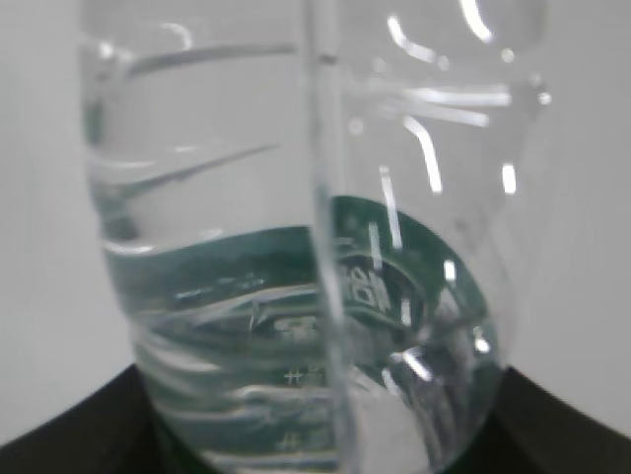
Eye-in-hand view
**Question:** How far off is point (35, 346) from whoever took this picture? (Unit: mm)
**Answer:** 268 mm

**Question:** Kindly provide the distance between point (35, 346) and point (597, 33). (Unit: mm)
**Answer:** 347 mm

**Question:** Does the gap between the lens and point (583, 125) exceed 600 mm? Return a boolean.
**Answer:** false

**Question:** What's the distance to point (597, 33) from the camera position? (Unit: mm)
**Answer:** 259 mm

**Question:** How far off is point (20, 152) from whoever took this picture? (Unit: mm)
**Answer:** 270 mm

**Question:** What's the range from the camera to point (64, 351)? (Unit: mm)
**Answer:** 279 mm

**Question:** In this picture, how far from the camera is point (46, 142)? (Unit: mm)
**Answer:** 294 mm

**Question:** Estimate how far from the lens point (22, 120) is. (Unit: mm)
**Answer:** 273 mm

